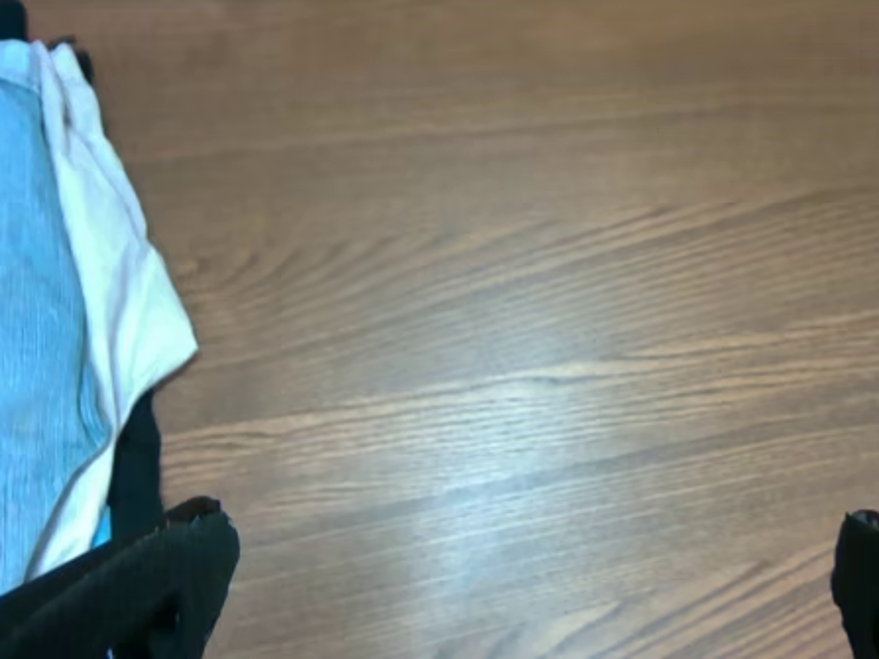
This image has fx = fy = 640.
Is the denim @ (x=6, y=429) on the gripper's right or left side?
left

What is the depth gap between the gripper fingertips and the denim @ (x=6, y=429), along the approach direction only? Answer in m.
0.197

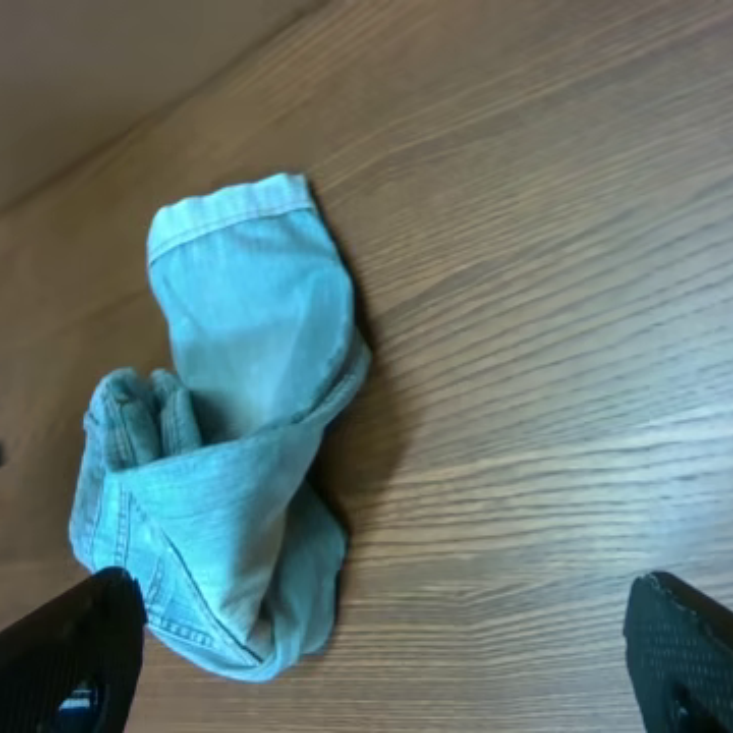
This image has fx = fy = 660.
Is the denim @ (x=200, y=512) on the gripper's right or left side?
left

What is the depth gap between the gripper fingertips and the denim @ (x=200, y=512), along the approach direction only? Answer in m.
0.208

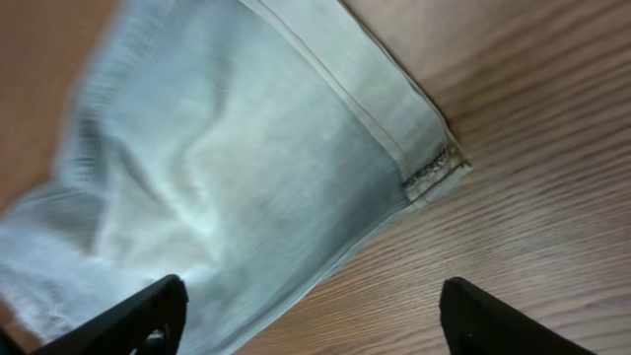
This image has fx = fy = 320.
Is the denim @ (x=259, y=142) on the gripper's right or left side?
left

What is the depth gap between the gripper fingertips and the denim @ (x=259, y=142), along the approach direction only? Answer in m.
0.141

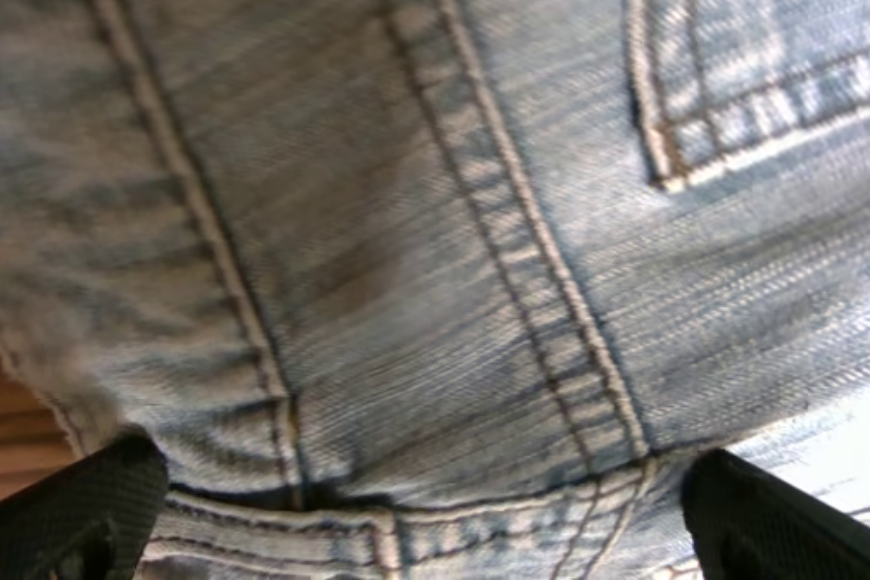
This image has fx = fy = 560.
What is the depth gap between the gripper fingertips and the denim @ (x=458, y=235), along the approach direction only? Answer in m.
0.008

